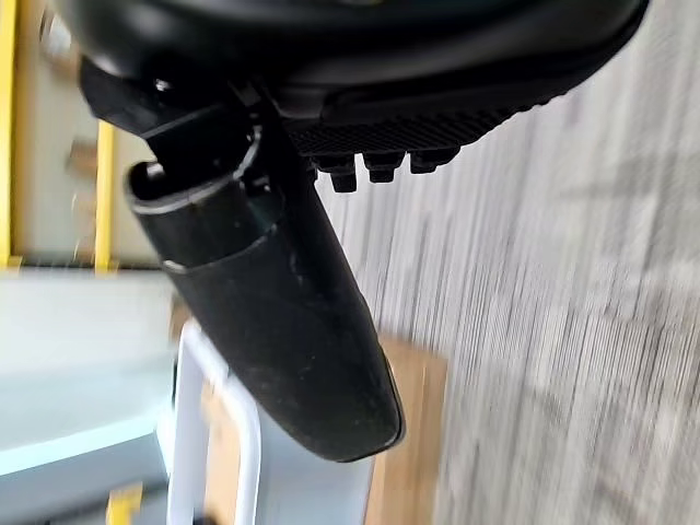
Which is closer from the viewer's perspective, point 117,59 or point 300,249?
point 117,59

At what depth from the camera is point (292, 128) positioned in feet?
0.21

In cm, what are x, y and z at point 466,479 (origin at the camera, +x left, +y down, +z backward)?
(-25.6, 45.2, -71.9)

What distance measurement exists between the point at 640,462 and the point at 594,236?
357 millimetres

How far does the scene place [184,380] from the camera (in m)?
0.79

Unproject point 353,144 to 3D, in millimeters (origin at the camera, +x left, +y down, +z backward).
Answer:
(-1, -28, -74)

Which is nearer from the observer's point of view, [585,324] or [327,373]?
[327,373]

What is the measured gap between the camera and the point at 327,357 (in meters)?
0.08

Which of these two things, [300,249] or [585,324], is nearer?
[300,249]

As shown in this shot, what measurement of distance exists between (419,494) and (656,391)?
0.51 meters

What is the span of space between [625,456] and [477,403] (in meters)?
0.25

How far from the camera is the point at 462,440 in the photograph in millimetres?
732

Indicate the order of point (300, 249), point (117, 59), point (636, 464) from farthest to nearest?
point (636, 464), point (300, 249), point (117, 59)

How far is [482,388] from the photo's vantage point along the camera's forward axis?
0.70 meters

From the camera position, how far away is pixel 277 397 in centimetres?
8.4

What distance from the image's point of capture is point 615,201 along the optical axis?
1.761 ft

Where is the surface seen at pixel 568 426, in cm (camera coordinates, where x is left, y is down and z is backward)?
(-38.3, 26.9, -57.7)

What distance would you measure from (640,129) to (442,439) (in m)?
0.71

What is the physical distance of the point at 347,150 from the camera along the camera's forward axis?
0.08 metres

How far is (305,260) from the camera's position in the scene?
7.1cm

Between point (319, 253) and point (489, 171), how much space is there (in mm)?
744

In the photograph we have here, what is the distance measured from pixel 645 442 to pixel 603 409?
65 millimetres

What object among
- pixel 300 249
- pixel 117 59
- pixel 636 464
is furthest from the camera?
pixel 636 464
